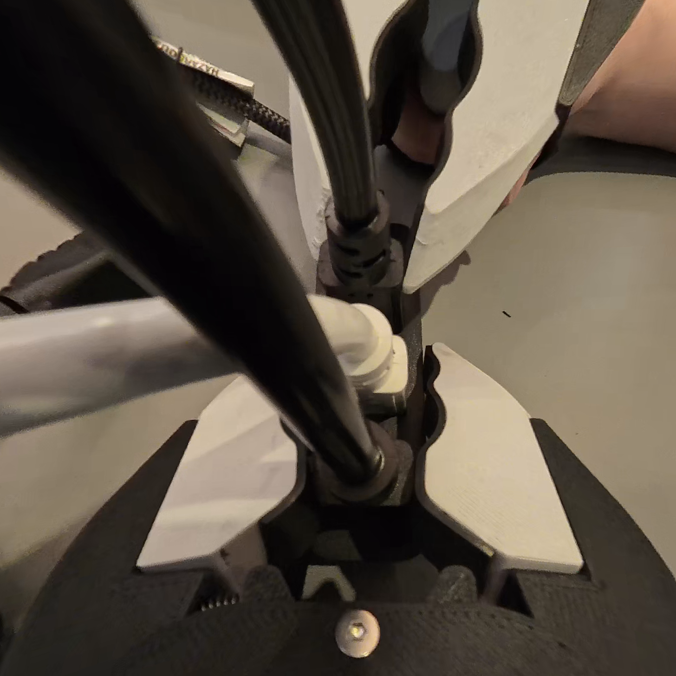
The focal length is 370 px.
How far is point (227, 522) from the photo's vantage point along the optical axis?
0.067m

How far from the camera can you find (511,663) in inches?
1.63

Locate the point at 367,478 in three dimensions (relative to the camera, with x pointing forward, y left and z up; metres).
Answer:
(0.072, -0.006, -0.028)

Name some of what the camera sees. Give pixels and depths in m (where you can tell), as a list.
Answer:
- power strip [411, 390]
- white plug [377, 360]: 0.076 m

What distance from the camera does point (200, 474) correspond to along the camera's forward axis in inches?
3.07

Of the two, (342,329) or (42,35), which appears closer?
(42,35)

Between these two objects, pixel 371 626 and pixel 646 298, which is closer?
pixel 371 626

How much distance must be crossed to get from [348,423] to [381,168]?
0.177m

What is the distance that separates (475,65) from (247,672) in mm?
131

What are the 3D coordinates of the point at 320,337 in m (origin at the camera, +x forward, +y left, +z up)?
(0.045, 0.002, 0.000)

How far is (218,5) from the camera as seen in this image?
0.233 meters

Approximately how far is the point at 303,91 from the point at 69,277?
97 millimetres

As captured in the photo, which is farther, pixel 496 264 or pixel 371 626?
pixel 496 264

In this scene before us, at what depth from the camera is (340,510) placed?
0.267 feet

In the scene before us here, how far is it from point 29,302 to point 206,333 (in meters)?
0.103

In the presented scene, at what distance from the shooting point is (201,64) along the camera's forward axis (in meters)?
0.181

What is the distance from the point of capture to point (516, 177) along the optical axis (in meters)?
0.097

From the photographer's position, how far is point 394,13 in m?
0.104
